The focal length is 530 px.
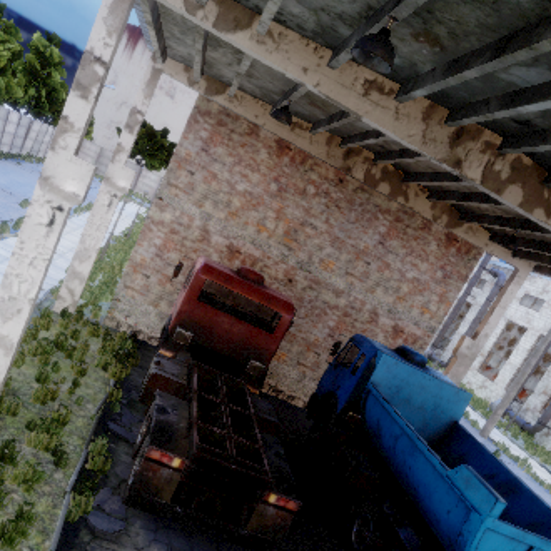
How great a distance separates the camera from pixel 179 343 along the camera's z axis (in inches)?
544

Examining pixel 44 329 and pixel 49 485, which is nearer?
pixel 49 485

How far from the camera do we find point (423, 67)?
342 inches

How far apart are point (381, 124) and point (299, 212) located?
26.2 feet

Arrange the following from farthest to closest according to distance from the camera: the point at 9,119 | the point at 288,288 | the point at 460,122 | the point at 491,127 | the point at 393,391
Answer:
the point at 9,119 → the point at 288,288 → the point at 393,391 → the point at 491,127 → the point at 460,122

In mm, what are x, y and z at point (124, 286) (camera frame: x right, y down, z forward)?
(-4908, 450, 17225)

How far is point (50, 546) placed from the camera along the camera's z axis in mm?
6743

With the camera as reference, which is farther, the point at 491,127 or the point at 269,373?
the point at 269,373

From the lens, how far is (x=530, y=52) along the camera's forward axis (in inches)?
241

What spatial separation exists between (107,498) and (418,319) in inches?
521

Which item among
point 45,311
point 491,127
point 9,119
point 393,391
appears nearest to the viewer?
point 491,127

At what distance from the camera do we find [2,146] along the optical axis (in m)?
46.3

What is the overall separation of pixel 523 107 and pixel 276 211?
10428 mm

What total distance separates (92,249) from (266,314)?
5.92 meters

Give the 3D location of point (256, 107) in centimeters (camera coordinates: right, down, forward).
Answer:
(-60, -462, 1628)

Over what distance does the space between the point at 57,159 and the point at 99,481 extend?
5557 millimetres

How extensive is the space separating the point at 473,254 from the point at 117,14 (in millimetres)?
13902

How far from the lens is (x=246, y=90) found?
52.5 ft

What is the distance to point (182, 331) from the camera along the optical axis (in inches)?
535

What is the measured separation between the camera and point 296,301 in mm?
18181

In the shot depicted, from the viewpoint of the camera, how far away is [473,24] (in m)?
6.75

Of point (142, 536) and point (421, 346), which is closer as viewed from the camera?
point (142, 536)

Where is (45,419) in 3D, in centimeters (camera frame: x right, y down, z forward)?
(-424, 268, 935)
